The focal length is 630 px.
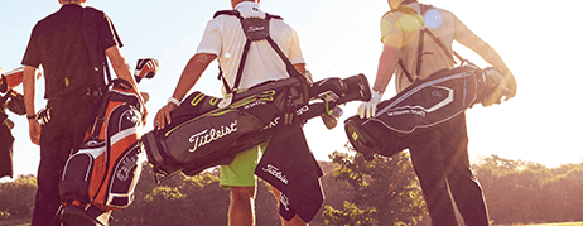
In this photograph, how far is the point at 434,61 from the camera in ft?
17.7

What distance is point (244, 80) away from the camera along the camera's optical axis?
4741 millimetres

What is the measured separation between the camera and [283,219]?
15.5 ft

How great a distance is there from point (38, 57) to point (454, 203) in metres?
3.52

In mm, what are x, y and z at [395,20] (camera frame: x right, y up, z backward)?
(825, 751, -5412)

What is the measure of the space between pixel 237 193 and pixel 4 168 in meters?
1.89

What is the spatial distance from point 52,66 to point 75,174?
1115 mm

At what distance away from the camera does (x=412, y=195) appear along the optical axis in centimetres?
5162

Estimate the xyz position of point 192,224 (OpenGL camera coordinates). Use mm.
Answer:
(-11434, -12769, -71813)

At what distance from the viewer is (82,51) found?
4.70 metres

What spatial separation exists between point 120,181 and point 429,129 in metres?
2.42

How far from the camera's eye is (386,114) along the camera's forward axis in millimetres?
4998

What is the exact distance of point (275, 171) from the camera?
4.46 m

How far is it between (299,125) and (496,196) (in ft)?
211

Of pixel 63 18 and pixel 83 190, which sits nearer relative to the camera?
pixel 83 190

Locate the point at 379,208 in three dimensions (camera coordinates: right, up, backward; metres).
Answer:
(6.63, -7.49, -50.99)

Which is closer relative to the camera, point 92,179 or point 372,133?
point 92,179

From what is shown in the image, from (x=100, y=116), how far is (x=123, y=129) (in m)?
0.25

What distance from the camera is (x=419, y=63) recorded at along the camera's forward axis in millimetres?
5378

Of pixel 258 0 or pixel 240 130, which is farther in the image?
pixel 258 0

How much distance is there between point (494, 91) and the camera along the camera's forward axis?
531 centimetres
